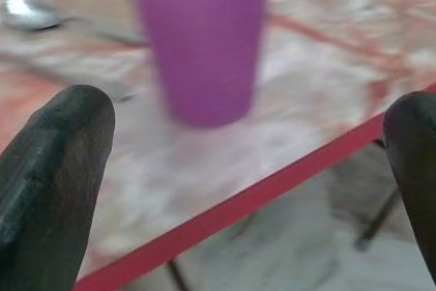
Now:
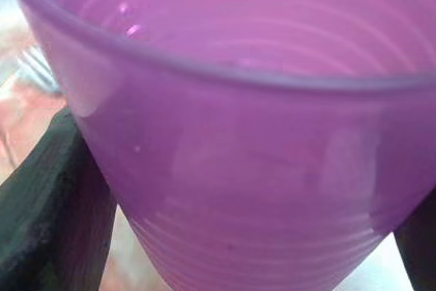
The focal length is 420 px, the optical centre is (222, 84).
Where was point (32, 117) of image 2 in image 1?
out of view
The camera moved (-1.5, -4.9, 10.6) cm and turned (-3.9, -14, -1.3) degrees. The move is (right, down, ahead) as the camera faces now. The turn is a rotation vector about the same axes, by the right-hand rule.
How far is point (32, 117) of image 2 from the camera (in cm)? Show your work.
Same point in image 1: out of view, so can't triangulate
Estimated depth ≈ 22.9 cm
